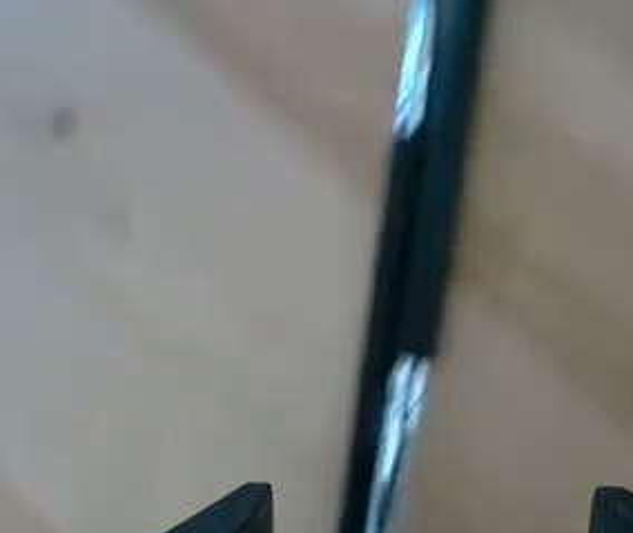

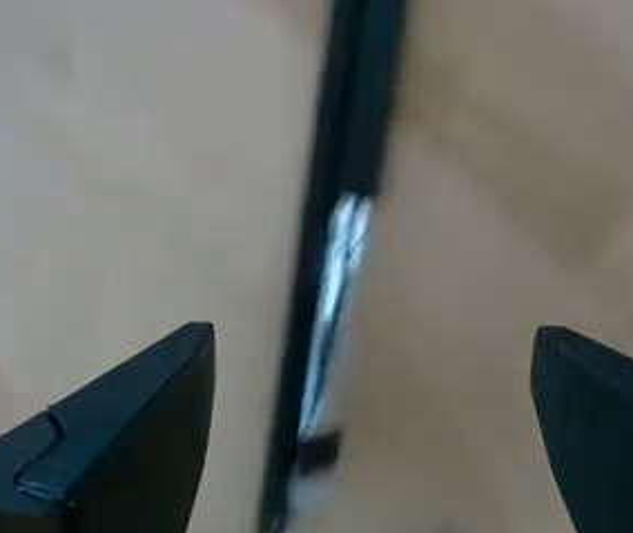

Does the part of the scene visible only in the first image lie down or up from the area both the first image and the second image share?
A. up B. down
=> A
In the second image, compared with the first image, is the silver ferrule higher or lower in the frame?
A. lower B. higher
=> B
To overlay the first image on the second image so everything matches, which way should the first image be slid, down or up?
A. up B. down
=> A
